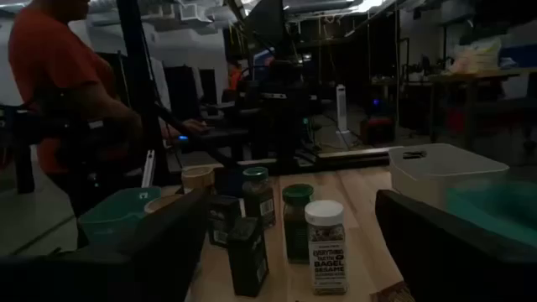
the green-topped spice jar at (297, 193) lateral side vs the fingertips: right
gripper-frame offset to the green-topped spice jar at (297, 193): 2.6 cm right; 12.5 cm down; 22.9 cm forward
